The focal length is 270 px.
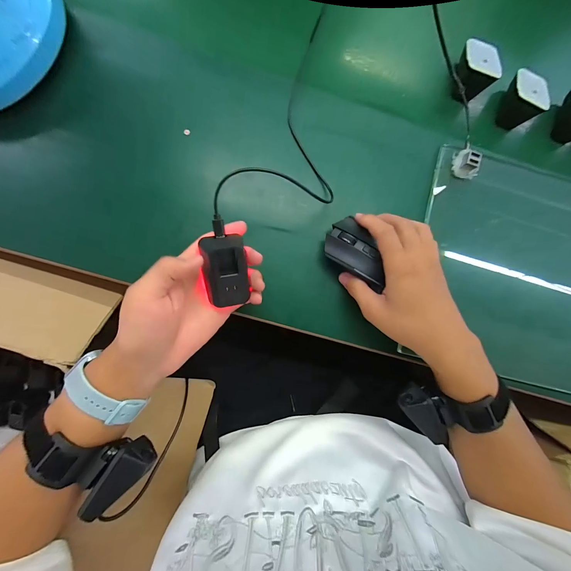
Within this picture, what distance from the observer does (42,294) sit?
0.330 metres

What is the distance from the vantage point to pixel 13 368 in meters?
0.457

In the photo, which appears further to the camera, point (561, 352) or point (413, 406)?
point (561, 352)

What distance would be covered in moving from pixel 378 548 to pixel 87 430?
0.263 meters

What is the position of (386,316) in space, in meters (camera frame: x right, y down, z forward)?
(0.105, 0.032, 0.278)

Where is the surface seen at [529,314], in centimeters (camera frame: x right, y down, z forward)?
(45.6, 5.4, 49.9)

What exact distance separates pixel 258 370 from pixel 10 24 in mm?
488

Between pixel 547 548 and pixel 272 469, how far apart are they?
0.248 metres

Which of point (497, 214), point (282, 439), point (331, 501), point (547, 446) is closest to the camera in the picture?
point (331, 501)

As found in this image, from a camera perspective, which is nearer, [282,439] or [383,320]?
[383,320]

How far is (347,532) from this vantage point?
0.808 ft

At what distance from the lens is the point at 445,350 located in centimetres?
26.2

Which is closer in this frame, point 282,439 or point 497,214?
point 282,439

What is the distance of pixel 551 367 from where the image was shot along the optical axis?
443 millimetres

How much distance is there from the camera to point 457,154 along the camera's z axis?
0.346m

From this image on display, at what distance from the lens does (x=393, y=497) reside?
0.266 m

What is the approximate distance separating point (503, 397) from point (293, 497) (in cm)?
23.5

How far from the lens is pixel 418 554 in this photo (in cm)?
21.0

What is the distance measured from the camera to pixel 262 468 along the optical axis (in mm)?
313

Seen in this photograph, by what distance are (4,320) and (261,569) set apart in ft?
1.213

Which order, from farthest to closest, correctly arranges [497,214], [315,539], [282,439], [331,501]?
[497,214]
[282,439]
[331,501]
[315,539]

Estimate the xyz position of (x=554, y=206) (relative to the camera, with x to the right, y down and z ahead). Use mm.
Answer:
(466, -138, 463)

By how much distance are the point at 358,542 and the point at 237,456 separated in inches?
6.06
